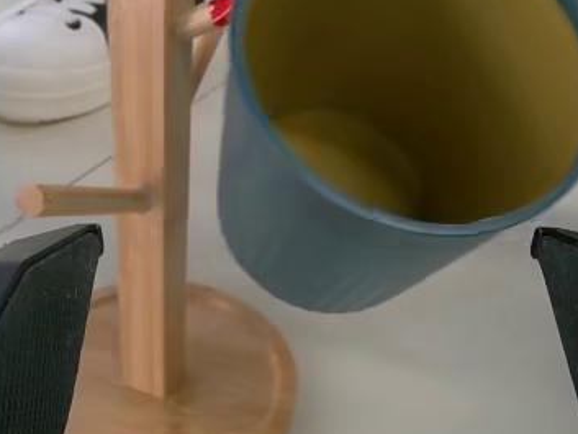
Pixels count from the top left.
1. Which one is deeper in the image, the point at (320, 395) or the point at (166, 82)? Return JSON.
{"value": "point at (320, 395)"}
